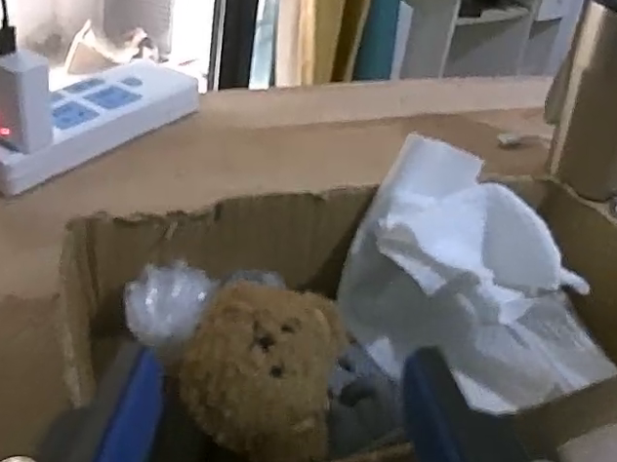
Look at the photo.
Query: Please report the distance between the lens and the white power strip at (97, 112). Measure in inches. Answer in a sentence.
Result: From where the picture was taken, the white power strip at (97, 112) is about 16.0 inches away.
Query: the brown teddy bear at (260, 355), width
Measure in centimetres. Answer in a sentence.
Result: The brown teddy bear at (260, 355) has a width of 5.1 centimetres.
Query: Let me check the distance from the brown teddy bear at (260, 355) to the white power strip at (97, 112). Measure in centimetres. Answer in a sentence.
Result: A string stretched from the brown teddy bear at (260, 355) to the white power strip at (97, 112) would measure 27.0 centimetres.
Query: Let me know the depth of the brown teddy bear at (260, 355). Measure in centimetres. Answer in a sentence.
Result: Relative to the camera, the brown teddy bear at (260, 355) sits at a depth of 19.4 centimetres.
